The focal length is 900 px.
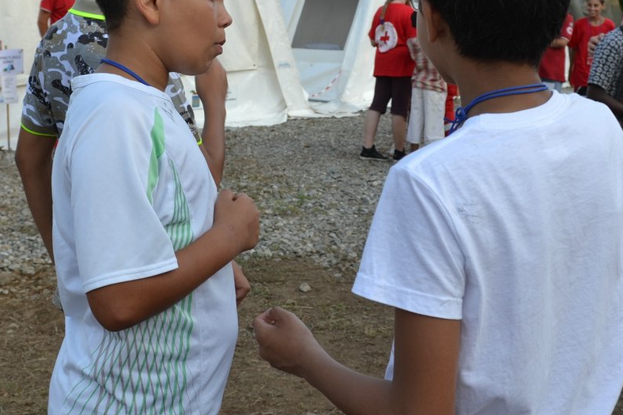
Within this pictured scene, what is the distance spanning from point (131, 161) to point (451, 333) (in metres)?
0.59

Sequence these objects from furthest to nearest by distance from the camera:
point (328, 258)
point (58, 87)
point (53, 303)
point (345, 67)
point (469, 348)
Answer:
point (345, 67)
point (328, 258)
point (53, 303)
point (58, 87)
point (469, 348)

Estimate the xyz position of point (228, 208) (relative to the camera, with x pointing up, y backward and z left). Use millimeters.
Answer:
(-1, -1694, 158)

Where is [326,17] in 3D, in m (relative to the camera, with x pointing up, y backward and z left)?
(3.08, -14.51, -0.25)

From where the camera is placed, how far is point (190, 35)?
169 centimetres

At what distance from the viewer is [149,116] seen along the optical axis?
1.55 m

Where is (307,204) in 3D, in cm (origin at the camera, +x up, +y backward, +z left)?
(3, -781, 3)

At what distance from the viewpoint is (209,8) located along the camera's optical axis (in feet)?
5.64

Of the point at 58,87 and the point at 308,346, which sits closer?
the point at 308,346

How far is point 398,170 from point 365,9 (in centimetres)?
1261

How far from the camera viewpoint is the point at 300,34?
14.8 meters

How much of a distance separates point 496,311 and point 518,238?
11 centimetres

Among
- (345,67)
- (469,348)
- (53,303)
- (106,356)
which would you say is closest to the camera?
(469,348)

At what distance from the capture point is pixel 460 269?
1.26m

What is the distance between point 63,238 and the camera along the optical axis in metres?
1.66

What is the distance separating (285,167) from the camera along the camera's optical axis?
9.43m

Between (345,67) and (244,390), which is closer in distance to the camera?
(244,390)

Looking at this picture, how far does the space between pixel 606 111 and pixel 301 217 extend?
19.5ft

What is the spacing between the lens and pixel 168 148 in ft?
5.19

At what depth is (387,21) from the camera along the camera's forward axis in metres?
9.31

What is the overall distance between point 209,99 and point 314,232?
3831mm

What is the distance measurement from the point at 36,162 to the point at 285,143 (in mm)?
8180

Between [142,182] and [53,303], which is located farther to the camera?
[53,303]
